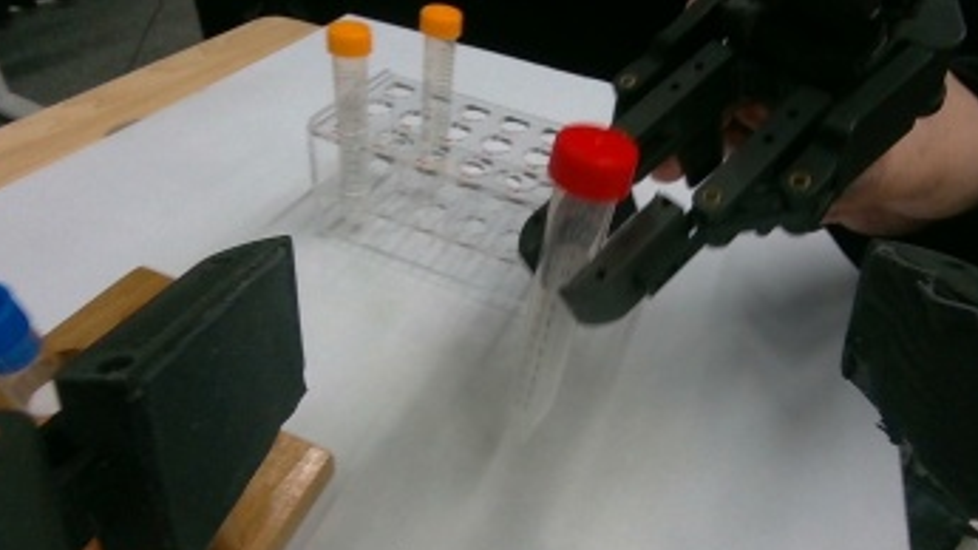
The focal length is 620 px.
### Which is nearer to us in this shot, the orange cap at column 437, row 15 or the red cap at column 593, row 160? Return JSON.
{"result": "red cap"}

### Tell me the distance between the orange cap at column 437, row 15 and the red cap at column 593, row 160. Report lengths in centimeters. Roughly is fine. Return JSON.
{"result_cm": 21}

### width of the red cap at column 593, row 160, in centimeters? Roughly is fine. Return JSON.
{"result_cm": 2}

